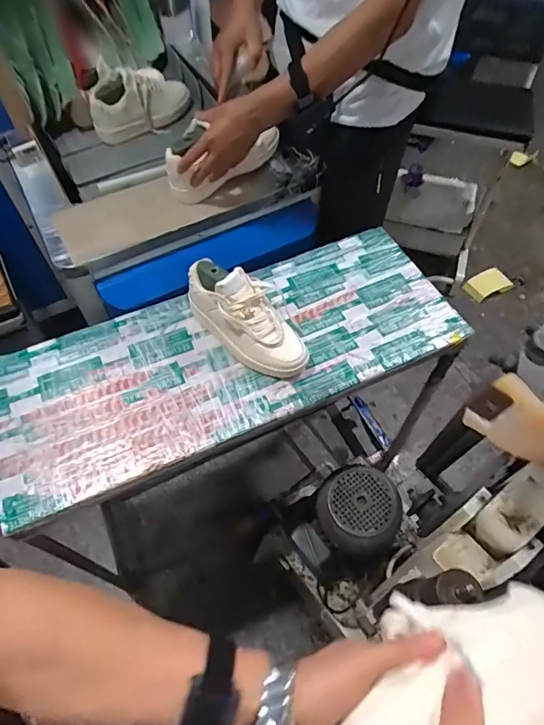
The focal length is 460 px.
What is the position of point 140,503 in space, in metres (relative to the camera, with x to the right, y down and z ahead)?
(-0.408, 0.435, 1.417)

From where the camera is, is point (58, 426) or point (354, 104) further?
point (354, 104)

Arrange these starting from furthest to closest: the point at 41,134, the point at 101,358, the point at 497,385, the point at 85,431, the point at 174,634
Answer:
1. the point at 41,134
2. the point at 101,358
3. the point at 85,431
4. the point at 497,385
5. the point at 174,634

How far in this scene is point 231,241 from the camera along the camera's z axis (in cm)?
97.5

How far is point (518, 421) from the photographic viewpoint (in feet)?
1.292

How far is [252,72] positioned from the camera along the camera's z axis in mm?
882

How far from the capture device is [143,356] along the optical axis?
0.819 m

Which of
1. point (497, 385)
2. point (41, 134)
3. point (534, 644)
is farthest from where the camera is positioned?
point (41, 134)

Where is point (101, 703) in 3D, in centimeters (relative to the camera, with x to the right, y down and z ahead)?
(-11.5, 22.9, 30.8)

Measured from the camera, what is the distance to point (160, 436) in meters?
0.746

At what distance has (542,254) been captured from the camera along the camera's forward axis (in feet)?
6.334

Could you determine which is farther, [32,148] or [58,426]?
[32,148]

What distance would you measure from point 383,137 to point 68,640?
0.948 meters

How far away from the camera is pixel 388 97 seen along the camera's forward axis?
2.875ft

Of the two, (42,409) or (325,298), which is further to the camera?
(325,298)

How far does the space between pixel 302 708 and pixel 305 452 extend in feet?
4.018

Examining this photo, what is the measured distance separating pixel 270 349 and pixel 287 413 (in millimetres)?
110

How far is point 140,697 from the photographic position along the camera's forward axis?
313 millimetres

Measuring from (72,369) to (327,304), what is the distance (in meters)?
0.483

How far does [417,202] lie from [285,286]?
109.6cm

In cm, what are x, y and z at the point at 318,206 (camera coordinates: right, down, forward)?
(10.3, -34.5, 101.2)

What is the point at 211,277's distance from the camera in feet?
2.580

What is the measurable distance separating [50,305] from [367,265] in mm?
1071
